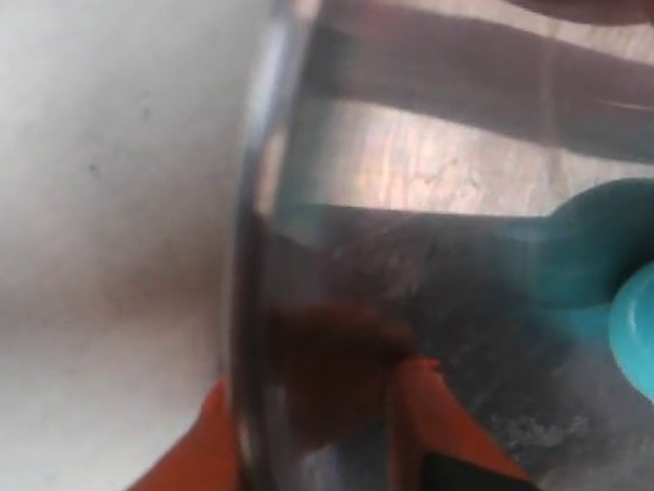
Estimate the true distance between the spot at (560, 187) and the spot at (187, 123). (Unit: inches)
2.8 in
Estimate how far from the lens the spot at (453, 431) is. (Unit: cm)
9.2 cm
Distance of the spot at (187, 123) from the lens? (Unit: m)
0.091 m
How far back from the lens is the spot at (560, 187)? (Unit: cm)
12.6 cm
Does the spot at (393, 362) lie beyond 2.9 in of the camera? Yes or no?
yes
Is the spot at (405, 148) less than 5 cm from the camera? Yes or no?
no
